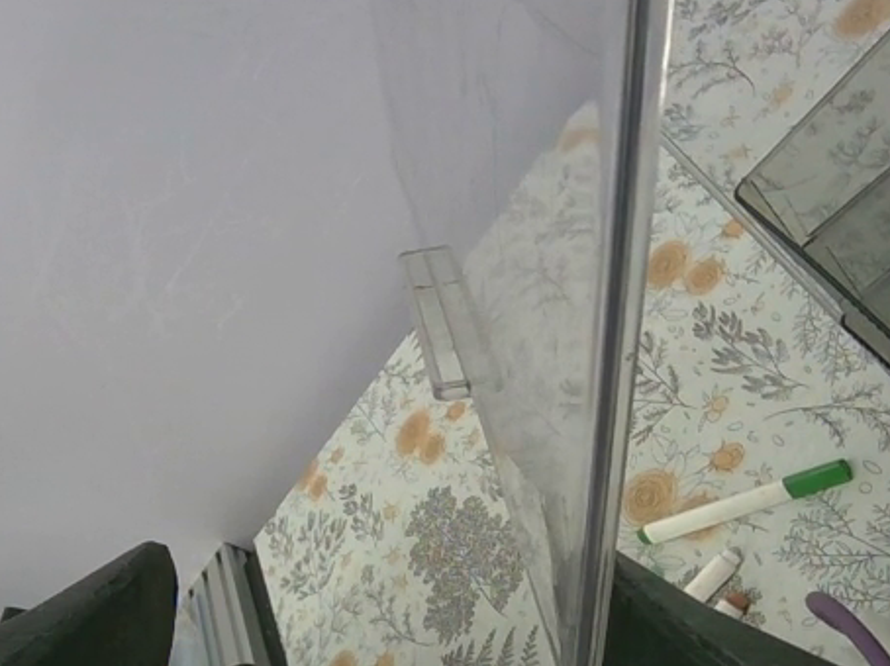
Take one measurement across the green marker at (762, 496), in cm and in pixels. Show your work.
Actual span ≈ 12.1 cm
Edge pixels: (639, 538), (849, 468)
Span in the image = √((849 - 639)² + (538 - 468)²) = 221 px
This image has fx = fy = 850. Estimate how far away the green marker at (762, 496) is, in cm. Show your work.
Depth = focal length × actual span / span in the image = 850 × 12.1 / 221 = 46.5 cm
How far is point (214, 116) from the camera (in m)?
0.75
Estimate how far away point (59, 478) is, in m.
0.88
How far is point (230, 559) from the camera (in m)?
0.95
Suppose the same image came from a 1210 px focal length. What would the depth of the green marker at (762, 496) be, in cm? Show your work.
Depth = focal length × actual span / span in the image = 1210 × 12.1 / 221 = 66.2 cm
